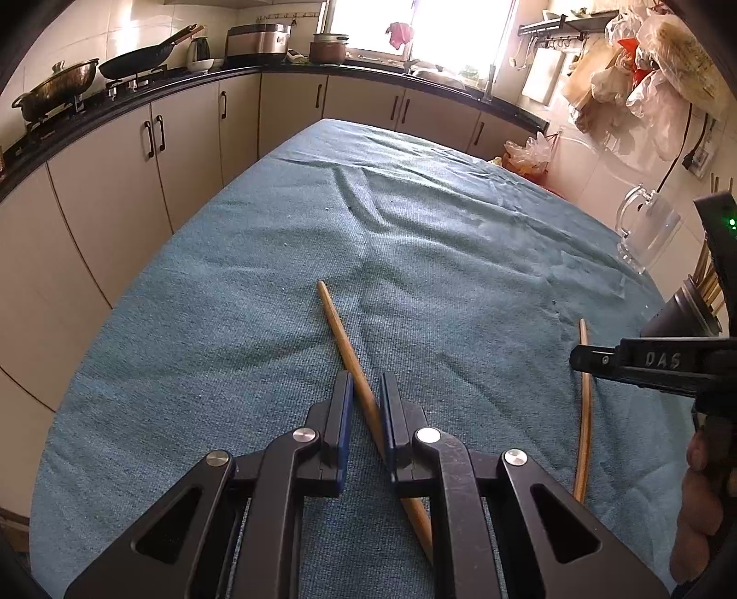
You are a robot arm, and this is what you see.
### Please verify whether the lens is less than 0.21 m from pixel (502, 225). Yes or no?
No

### Can you tell how far the blue cloth at (415, 240) is from the camera? Report lengths in meters. Use a full sentence.
In this image, the depth of the blue cloth at (415, 240) is roughly 0.212 m.

### Is pixel (208, 223) or pixel (487, 266) the nearer one? Use a full sentence.
Depth-wise, of pixel (208, 223) and pixel (487, 266), the nearer is pixel (208, 223).

### What's the distance to pixel (567, 132) from the camera position? Report lengths in meters. Use a full sentence.
In camera coordinates, pixel (567, 132) has a depth of 0.796 m.

### dist the blue cloth at (415, 240) to pixel (487, 266)? Report lengths in meters. Use a full sentence.
The blue cloth at (415, 240) and pixel (487, 266) sit about 0.063 m from each other.

### What is the distance between pixel (502, 225) and pixel (235, 414), measured point to point? Report lengths in meters. Use a full sentence.
The real-world distance between pixel (502, 225) and pixel (235, 414) is approximately 0.295 m.

### At what distance from the camera does pixel (440, 233) appear? Report lengths in meters. Use a full sentence.
The depth at pixel (440, 233) is 0.227 m.

### Checking: how far is pixel (190, 410) from my camera right now? Report lengths in meters. Use a full sentence.
Pixel (190, 410) appears at a camera distance of 0.102 m.

